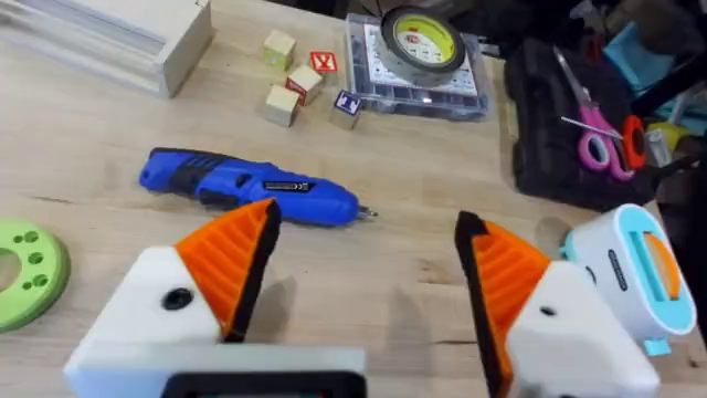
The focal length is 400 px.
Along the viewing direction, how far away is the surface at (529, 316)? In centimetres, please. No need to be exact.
Approximately 13 centimetres
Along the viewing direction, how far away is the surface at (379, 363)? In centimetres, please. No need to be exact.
Approximately 38 centimetres
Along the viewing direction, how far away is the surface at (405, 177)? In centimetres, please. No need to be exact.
Approximately 48 centimetres
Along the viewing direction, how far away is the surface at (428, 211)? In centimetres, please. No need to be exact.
Approximately 47 centimetres
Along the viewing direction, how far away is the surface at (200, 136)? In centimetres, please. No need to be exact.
Approximately 43 centimetres
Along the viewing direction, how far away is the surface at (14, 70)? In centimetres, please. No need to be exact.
Approximately 40 centimetres
